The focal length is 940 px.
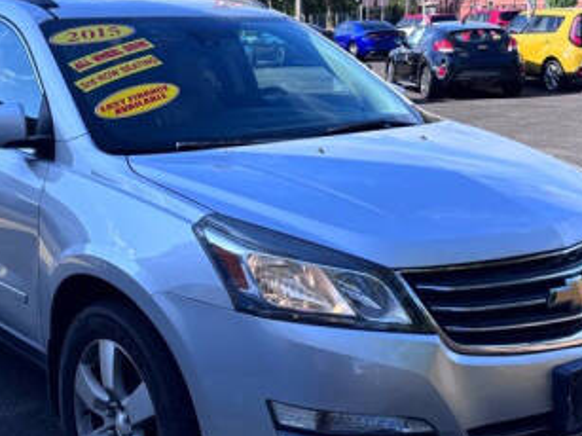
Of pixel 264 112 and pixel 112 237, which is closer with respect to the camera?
pixel 112 237

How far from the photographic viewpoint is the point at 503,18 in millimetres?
37865

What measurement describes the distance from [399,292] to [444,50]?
17192mm

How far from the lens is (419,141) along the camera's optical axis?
138 inches

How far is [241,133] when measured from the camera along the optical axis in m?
3.42

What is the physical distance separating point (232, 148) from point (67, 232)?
0.63 m

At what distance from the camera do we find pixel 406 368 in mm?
2406

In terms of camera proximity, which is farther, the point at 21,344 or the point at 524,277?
the point at 21,344

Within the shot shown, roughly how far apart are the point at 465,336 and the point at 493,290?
155 millimetres

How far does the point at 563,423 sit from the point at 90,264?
146cm

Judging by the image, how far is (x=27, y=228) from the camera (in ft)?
11.0

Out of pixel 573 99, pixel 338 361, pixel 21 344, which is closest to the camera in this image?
pixel 338 361

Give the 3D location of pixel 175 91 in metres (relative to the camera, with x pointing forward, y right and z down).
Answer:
(3.53, -0.44, -0.48)

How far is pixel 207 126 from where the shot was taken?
11.2 ft

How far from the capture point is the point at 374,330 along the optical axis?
2.43 m

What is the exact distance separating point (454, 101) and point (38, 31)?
1646 cm

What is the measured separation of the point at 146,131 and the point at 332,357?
126cm

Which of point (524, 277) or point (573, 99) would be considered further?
point (573, 99)

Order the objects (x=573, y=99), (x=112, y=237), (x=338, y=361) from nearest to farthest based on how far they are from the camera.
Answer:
(x=338, y=361), (x=112, y=237), (x=573, y=99)

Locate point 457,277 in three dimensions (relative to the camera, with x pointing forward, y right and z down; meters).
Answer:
(2.53, 0.44, 0.16)

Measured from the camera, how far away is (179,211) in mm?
2713

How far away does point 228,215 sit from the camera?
2625mm

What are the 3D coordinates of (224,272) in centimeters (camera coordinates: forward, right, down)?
(253, -18, 15)
